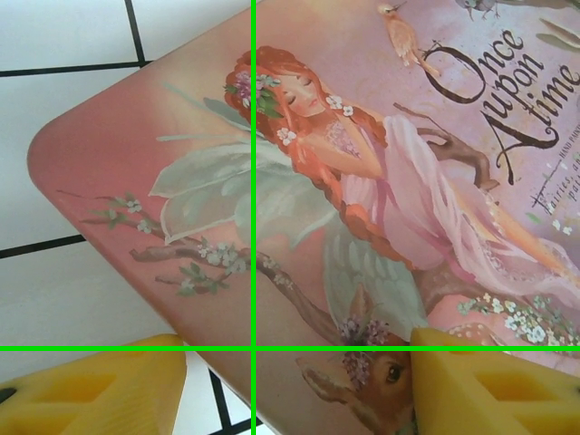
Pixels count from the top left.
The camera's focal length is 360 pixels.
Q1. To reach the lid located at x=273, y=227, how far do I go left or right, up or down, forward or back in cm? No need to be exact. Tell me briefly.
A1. You'd move 1 cm left, 3 cm up and 2 cm forward.

